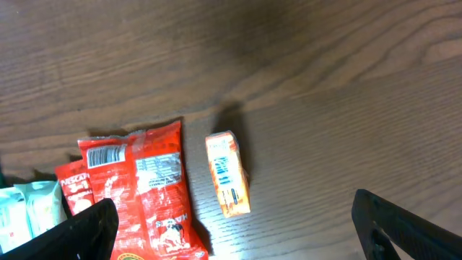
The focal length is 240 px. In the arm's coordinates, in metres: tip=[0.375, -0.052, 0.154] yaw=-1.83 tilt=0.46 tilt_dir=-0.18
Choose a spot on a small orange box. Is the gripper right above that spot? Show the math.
Small orange box: pixel (228, 173)
Going straight down, the gripper lands at: (234, 172)
Error right in the picture ≈ -0.005 m
Error up in the picture ≈ -0.001 m
Picture right, in the arm's axes = (cos(yaw), sin(yaw)) = (cos(-1.83), sin(-1.83)) = (-0.256, -0.967)
Picture up, in the arm's axes = (-sin(yaw), cos(yaw)) = (0.967, -0.256)
Move = error right × picture right + error up × picture up = -0.005 × (-0.256, -0.967) + (-0.001) × (0.967, -0.256) = (0.000, 0.005) m
New position = tip + move = (0.375, -0.052) + (0.000, 0.005) = (0.375, -0.047) m
Distance to move = √(0.000² + 0.005²) = 0.005 m
Lined up (within 0.02 m)? 0.005 < 0.02, so yes
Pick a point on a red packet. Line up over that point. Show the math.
Red packet: pixel (141, 194)
Going straight down, the gripper lands at: (234, 172)
Error right in the picture ≈ -0.091 m
Error up in the picture ≈ -0.026 m
Picture right, in the arm's axes = (cos(yaw), sin(yaw)) = (cos(-1.83), sin(-1.83)) = (-0.256, -0.967)
Picture up, in the arm's axes = (-sin(yaw), cos(yaw)) = (0.967, -0.256)
Move = error right × picture right + error up × picture up = -0.091 × (-0.256, -0.967) + (-0.026) × (0.967, -0.256) = (-0.002, 0.095) m
New position = tip + move = (0.375, -0.052) + (-0.002, 0.095) = (0.373, 0.043) m
Distance to move = √((-0.002)² + 0.095²) = 0.095 m
Lined up to begin with (within 0.02 m)? 0.095 ≥ 0.02, so no
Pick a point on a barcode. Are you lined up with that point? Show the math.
Barcode: pixel (107, 154)
Going straight down, the gripper lands at: (234, 172)
Error right in the picture ≈ -0.129 m
Error up in the picture ≈ 0.012 m
Picture right, in the arm's axes = (cos(yaw), sin(yaw)) = (cos(-1.83), sin(-1.83)) = (-0.256, -0.967)
Picture up, in the arm's axes = (-sin(yaw), cos(yaw)) = (0.967, -0.256)
Move = error right × picture right + error up × picture up = -0.129 × (-0.256, -0.967) + 0.012 × (0.967, -0.256) = (0.045, 0.122) m
New position = tip + move = (0.375, -0.052) + (0.045, 0.122) = (0.420, 0.070) m
Distance to move = √(0.045² + 0.122²) = 0.130 m
Lined up (within 0.02 m)? 0.130 ≥ 0.02, so no
